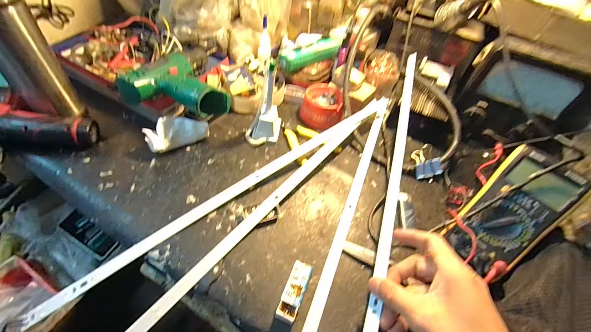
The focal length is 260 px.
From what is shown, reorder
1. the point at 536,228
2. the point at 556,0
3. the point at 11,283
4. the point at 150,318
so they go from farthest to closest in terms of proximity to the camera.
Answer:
the point at 556,0, the point at 11,283, the point at 536,228, the point at 150,318

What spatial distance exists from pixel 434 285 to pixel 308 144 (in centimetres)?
27.2

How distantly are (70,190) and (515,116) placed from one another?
0.731 m

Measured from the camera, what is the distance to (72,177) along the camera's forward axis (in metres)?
0.376

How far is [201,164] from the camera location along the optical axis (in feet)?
1.343

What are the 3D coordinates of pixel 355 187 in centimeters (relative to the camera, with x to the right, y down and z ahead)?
(9.3, 3.3, 40.4)

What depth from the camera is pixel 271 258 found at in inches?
12.87

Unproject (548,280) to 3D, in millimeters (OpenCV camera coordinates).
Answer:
(276, 125, 286)

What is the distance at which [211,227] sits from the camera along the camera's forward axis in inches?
13.47

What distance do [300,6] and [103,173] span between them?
1.699 ft

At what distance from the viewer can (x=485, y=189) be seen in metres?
0.355

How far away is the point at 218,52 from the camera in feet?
1.854

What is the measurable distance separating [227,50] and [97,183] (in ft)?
1.218

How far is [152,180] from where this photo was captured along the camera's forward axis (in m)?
0.381

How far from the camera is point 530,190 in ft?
1.073

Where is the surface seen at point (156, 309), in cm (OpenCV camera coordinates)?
(-14.7, 15.1, 27.7)

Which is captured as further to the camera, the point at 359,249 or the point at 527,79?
the point at 527,79

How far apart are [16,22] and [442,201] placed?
65.5cm

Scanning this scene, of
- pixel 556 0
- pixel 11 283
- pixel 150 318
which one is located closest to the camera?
pixel 150 318

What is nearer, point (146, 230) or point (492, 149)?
point (146, 230)

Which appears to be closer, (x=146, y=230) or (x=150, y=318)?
(x=150, y=318)

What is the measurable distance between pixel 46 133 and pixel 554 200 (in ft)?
2.214

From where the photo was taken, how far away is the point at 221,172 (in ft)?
1.326
